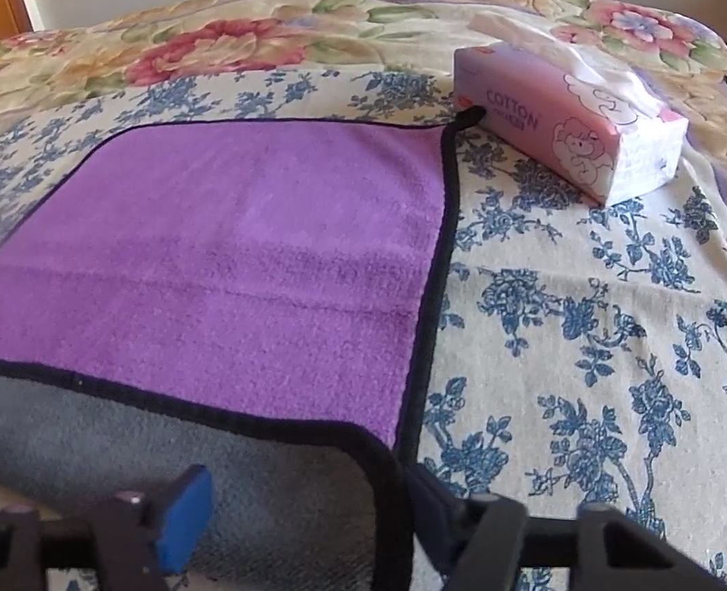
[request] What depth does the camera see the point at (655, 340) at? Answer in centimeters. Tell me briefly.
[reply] Looks like 22.1 centimetres.
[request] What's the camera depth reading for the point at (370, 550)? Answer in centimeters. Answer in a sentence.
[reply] It's roughly 12.6 centimetres from the lens.
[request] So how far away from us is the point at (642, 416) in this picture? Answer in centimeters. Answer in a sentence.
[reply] It's about 19.3 centimetres away.
